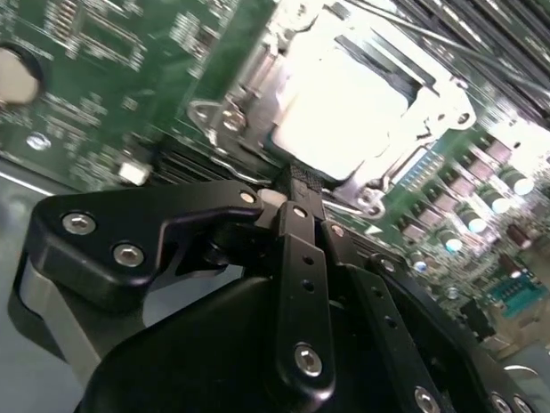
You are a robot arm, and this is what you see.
Prompt: The spot at (448,37) vs the spot at (393,254), which is nearer the lens?
Response: spot at (448,37)

Prompt: The spot at (406,53) vs the spot at (191,352), which is nearer the lens?
Response: spot at (191,352)

Prompt: The spot at (315,402) vs the spot at (165,210), which is nearer the lens?
Response: spot at (315,402)

Prompt: How far into the scene is the spot at (359,184), counting from the camera, in centimetres? Roughly is fine.
Response: 16

